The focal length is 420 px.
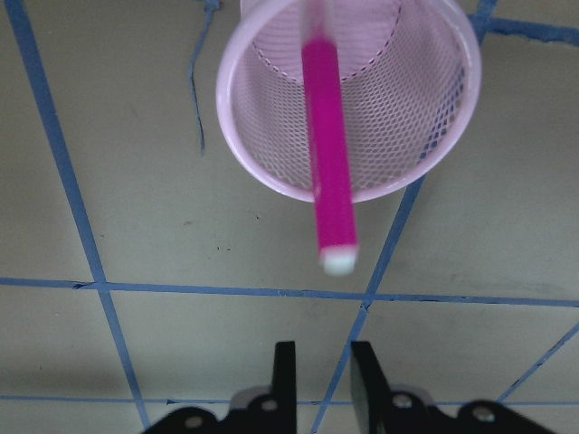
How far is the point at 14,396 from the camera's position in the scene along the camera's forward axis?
512 mm

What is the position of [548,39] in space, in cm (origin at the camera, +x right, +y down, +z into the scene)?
(14.2, -9.8, 23.1)

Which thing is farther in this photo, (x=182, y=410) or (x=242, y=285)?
(x=242, y=285)

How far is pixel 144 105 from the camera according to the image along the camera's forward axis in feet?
0.821

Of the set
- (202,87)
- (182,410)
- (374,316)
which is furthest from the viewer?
(374,316)

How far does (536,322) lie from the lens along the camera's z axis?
43.7 cm

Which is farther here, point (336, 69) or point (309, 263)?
point (309, 263)

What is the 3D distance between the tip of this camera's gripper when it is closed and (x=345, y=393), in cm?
42.0

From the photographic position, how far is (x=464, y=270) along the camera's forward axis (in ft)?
1.220

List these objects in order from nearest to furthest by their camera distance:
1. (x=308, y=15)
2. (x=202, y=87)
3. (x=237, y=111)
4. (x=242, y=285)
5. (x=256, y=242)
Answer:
(x=237, y=111)
(x=308, y=15)
(x=202, y=87)
(x=256, y=242)
(x=242, y=285)

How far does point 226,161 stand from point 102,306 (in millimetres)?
209

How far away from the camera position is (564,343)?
0.469 meters

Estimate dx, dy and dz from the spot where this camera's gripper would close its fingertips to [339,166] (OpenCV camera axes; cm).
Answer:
(0.7, -7.7, 0.3)

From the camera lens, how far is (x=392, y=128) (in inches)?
7.43

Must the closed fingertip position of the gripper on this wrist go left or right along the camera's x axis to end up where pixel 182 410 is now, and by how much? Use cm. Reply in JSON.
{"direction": "left", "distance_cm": 4.1}

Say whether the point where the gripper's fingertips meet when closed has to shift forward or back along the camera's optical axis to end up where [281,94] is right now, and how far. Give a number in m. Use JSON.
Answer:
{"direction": "forward", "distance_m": 0.060}

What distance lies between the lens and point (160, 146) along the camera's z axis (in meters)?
0.270

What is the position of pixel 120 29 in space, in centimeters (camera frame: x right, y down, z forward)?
(-8.9, -9.8, 22.0)

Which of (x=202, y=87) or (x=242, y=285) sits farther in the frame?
(x=242, y=285)

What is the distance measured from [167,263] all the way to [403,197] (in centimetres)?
19.7

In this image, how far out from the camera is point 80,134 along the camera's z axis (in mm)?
262

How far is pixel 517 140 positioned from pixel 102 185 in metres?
0.282

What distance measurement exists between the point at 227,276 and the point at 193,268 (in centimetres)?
3.0

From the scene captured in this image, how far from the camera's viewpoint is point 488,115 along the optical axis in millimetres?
263

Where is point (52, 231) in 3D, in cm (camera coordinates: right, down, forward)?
(-18.2, 1.1, 32.0)

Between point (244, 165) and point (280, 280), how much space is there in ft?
0.735

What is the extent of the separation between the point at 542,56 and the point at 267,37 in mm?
156
